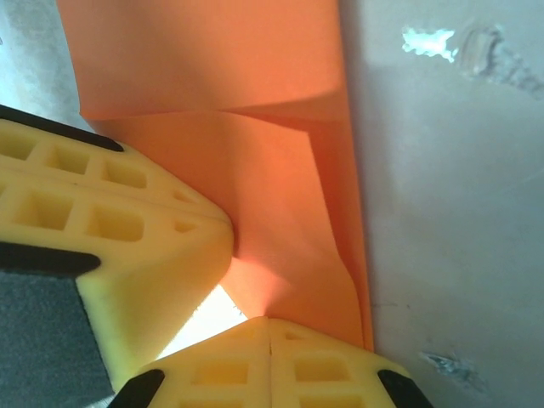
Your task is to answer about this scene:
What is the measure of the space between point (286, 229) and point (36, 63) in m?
0.12

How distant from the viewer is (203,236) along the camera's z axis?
73 mm

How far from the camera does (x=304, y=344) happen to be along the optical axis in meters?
0.07

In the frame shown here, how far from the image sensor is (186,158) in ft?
0.26

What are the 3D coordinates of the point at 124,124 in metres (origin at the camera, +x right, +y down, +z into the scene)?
(-0.039, -0.022, 0.087)

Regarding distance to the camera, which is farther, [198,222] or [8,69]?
[8,69]

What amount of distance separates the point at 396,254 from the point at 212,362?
4.3 centimetres

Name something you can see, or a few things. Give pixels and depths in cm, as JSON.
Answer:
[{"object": "paper", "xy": [255, 144], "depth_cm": 6.7}]

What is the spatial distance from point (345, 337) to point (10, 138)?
84 mm

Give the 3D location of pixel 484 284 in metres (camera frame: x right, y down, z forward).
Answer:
(0.034, 0.012, 0.052)

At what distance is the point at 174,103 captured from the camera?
7.5 centimetres

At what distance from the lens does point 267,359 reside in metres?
0.07

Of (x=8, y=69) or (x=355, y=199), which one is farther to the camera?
(x=8, y=69)

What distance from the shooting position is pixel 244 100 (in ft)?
0.21

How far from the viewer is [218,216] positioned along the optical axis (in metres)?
0.08

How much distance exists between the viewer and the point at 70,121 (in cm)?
12.3

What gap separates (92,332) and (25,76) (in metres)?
0.13
